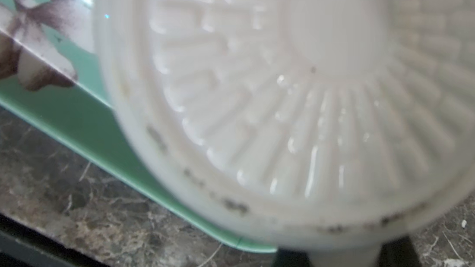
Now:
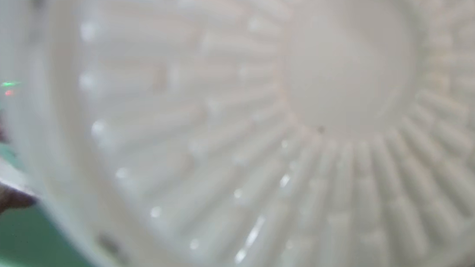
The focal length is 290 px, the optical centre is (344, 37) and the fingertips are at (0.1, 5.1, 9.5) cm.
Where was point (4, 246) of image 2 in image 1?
[45, 113]
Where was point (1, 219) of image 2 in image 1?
[44, 91]
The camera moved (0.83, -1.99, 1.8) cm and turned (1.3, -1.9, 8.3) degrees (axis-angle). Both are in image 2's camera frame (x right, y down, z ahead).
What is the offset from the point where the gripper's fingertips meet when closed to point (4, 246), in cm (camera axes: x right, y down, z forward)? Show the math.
In image 1: (45, 113)
Lens distortion: small, but non-square pixels can throw off triangulation
Depth ≈ 10.0 cm
Right of the camera ≈ -11.7 cm
Down from the camera ≈ 6.7 cm
From the fingertips = (right, down, depth) - fingertips = (-11.7, 6.7, 10.0) - (0.1, 5.1, 9.5) = (-11.8, 1.6, 0.5) cm
Between the fingers? no
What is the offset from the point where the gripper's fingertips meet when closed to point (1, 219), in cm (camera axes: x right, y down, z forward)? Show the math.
In image 1: (44, 91)
Lens distortion: small, but non-square pixels can throw off triangulation
Depth ≈ 10.3 cm
Right of the camera ≈ -12.2 cm
Down from the camera ≈ 6.1 cm
From the fingertips = (right, down, depth) - fingertips = (-12.2, 6.1, 10.3) - (0.1, 5.1, 9.5) = (-12.3, 1.0, 0.8) cm
Between the fingers? no
